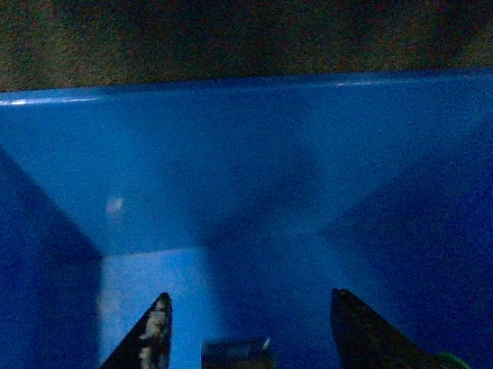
1. Am I, at my fingertips, closer than 39 cm to the blue container at (246, 196)? True or false?
True
